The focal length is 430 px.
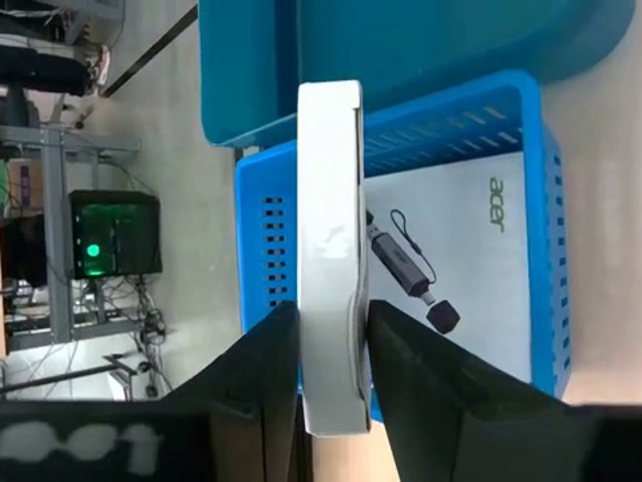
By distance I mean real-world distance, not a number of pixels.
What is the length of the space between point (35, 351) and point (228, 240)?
178.5 centimetres

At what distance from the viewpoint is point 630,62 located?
15.1cm

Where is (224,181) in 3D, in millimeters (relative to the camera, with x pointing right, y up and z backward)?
(-439, 267, -1928)

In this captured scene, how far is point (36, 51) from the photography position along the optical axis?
2.816 m

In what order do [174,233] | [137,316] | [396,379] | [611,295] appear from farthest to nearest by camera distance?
[137,316]
[174,233]
[611,295]
[396,379]

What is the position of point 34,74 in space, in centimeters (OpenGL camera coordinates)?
(-196.0, 113.7, -283.3)

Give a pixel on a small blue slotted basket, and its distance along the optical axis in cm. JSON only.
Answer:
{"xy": [495, 228], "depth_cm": 15.9}

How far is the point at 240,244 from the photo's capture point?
0.227 meters

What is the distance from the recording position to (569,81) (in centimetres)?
16.4

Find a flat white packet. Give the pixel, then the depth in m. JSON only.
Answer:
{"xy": [328, 241], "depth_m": 0.097}

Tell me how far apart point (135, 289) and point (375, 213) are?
2694mm

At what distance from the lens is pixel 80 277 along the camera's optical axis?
223.3 centimetres

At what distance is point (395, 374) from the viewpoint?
0.085m

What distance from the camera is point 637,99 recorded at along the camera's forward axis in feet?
0.493

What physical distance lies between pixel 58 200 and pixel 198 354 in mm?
1153

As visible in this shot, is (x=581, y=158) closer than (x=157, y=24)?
Yes

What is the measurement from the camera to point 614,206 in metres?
0.156

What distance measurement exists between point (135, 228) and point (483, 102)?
2483 millimetres

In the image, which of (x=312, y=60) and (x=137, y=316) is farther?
(x=137, y=316)
